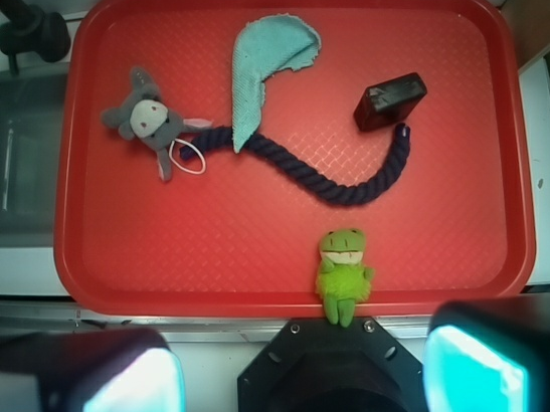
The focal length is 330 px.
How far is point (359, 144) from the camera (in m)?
0.290
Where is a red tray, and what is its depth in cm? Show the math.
Position in the image: (483, 263)
Opposite edges: (61, 155), (525, 143)
Apparent size = sqrt((525 - 61)**2 + (155 - 143)**2) = 464 px
Real size ~ 40.2 cm
Distance = focal length * real size / apparent size = 330 * 40.2 / 464 = 28.6 cm
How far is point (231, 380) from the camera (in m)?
0.277
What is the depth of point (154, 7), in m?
0.293
